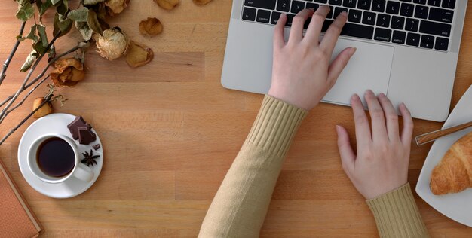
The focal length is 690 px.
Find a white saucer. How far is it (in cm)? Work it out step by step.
Location: (61, 129)
Endpoints: (38, 119), (76, 195)
Span in the image = √((76 − 38)² + (195 − 119)²) = 85 px
True span ≈ 11.5 cm
Distance from the camera = focal length × true span ÷ span in the image = 690 × 11.5 ÷ 85 = 93.4 cm
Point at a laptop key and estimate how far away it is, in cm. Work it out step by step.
Location: (435, 28)
Endpoints: (419, 26), (450, 31)
Span in the image = √((450 − 419)² + (31 − 26)²) = 31 px
True span ≈ 4.2 cm
Distance from the camera = focal length × true span ÷ span in the image = 690 × 4.2 ÷ 31 = 93.5 cm
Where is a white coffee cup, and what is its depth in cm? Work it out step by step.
Location: (75, 171)
Endpoints: (28, 151), (93, 175)
Span in the image = √((93 − 28)² + (175 − 151)²) = 69 px
True span ≈ 9.0 cm
Distance from the camera = focal length × true span ÷ span in the image = 690 × 9.0 ÷ 69 = 90.0 cm
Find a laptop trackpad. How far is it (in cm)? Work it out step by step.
Location: (362, 71)
Endpoints: (330, 102), (387, 46)
Span in the image = √((387 − 330)² + (102 − 46)²) = 80 px
True span ≈ 10.7 cm
Distance from the camera = focal length × true span ÷ span in the image = 690 × 10.7 ÷ 80 = 92.3 cm
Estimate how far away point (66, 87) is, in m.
0.946
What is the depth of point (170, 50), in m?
0.948
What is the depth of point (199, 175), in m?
0.946
